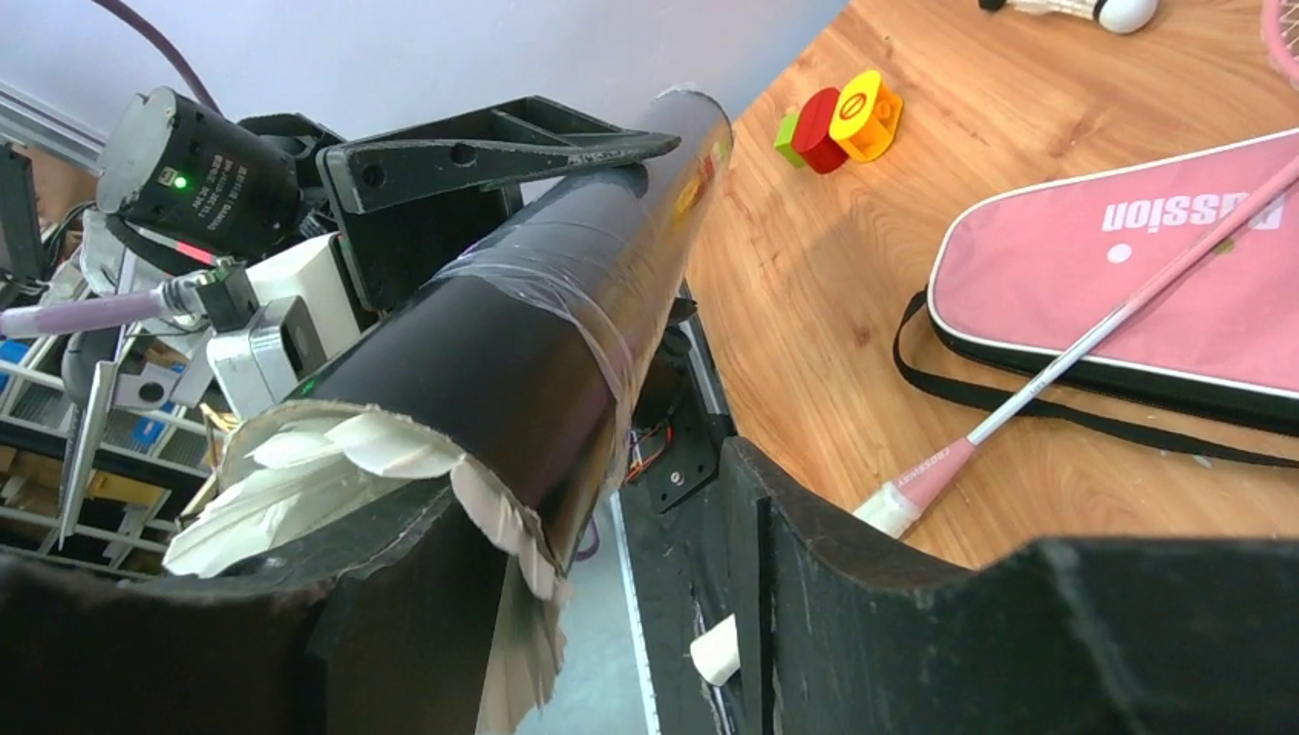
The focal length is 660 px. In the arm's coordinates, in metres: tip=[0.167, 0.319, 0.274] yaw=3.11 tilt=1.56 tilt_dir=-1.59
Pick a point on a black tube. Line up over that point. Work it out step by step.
Black tube: at (507, 360)
Going straight down, the gripper lands at: (616, 443)
Gap right in the image ≈ 0.009 m (measured parallel to the ground, though from here the point appears left of the landing spot)
Gap up in the image ≈ -0.003 m
Image right, in the arm's axes = (cos(yaw), sin(yaw)) = (cos(3.11), sin(3.11)) = (-1.000, 0.032)
Image up, in the arm's axes = (-sin(yaw), cos(yaw)) = (-0.032, -1.000)
Move = gap right × image right + gap up × image up = 0.009 × (-1.000, 0.032) + (-0.003) × (-0.032, -1.000) = (-0.009, 0.003) m
Target = tip + move = (0.167, 0.319) + (-0.009, 0.003) = (0.158, 0.322) m
Distance to move = √((-0.009)² + 0.003²) = 0.009 m
Lined up to begin with (within 0.02 m)? 0.009 < 0.02, so yes
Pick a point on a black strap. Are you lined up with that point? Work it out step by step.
Black strap: at (958, 391)
Going straight down, the gripper lands at: (616, 443)
Gap right in the image ≈ 0.007 m
Gap up in the image ≈ 0.141 m
Image right, in the arm's axes = (cos(yaw), sin(yaw)) = (cos(3.11), sin(3.11)) = (-1.000, 0.032)
Image up, in the arm's axes = (-sin(yaw), cos(yaw)) = (-0.032, -1.000)
Move = gap right × image right + gap up × image up = 0.007 × (-1.000, 0.032) + 0.141 × (-0.032, -1.000) = (-0.012, -0.141) m
Target = tip + move = (0.167, 0.319) + (-0.012, -0.141) = (0.155, 0.178) m
Distance to move = √((-0.012)² + (-0.141)²) = 0.142 m
Lined up (within 0.02 m)? 0.142 ≥ 0.02, so no
